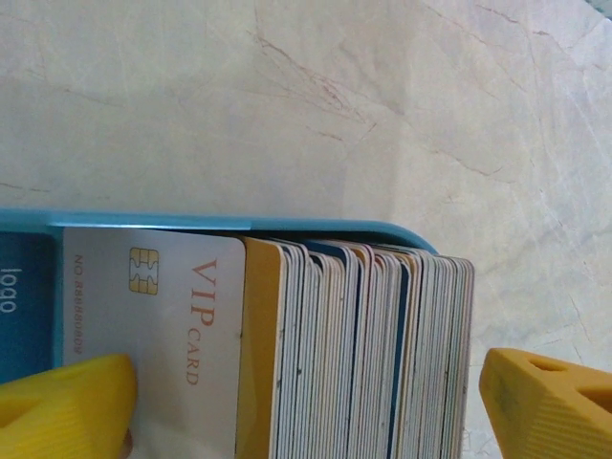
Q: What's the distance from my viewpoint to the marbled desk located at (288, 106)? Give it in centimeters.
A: 13.0
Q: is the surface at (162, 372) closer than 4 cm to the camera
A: No.
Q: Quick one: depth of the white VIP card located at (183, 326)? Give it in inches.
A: 3.1
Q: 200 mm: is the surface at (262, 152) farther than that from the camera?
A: No.
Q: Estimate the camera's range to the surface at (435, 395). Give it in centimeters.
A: 8.6
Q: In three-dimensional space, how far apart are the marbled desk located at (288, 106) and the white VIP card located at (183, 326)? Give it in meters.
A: 0.085
